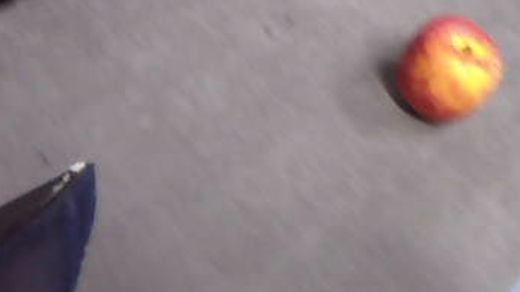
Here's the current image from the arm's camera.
How far would the fingers have to move in a straight line to touch the apple?
A. 194 mm
B. 367 mm
B.

